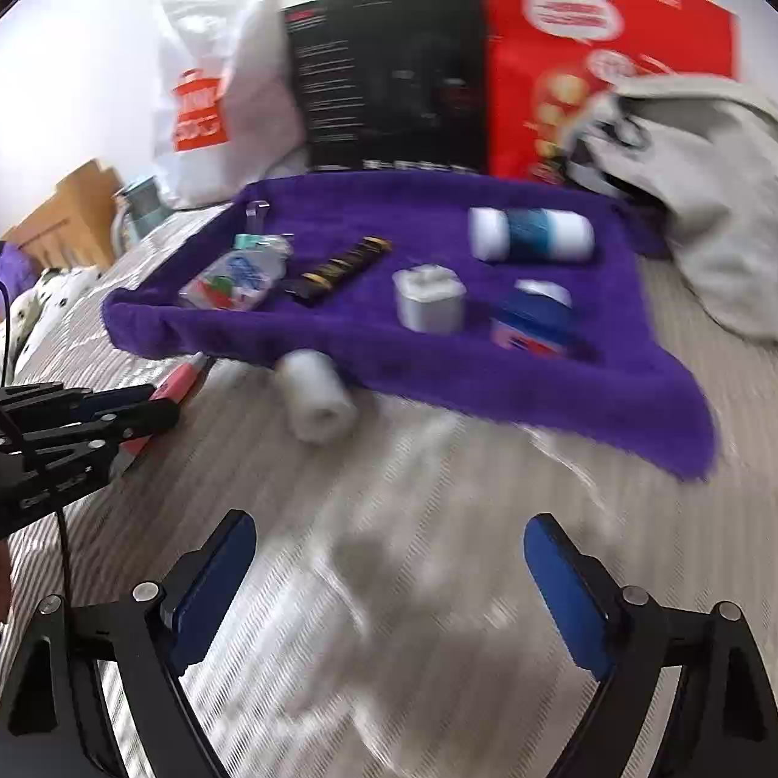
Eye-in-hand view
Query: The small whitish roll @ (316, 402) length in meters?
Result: 0.046 m, roughly.
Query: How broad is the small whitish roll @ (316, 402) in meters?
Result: Probably around 0.029 m.
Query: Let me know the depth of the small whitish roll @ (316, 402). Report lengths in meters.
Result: 0.152 m from the camera.
